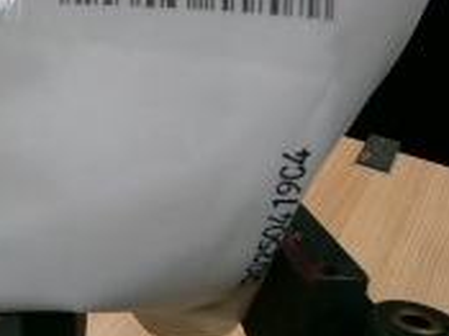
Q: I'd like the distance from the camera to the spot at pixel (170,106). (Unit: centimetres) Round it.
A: 6 centimetres.
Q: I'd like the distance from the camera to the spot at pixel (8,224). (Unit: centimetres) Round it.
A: 6 centimetres.
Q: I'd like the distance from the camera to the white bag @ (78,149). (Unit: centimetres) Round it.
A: 6 centimetres.
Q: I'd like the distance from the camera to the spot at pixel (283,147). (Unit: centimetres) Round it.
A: 7 centimetres.
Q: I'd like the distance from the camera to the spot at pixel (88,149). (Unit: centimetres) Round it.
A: 6 centimetres.
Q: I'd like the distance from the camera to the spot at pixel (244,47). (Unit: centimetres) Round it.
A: 7 centimetres.
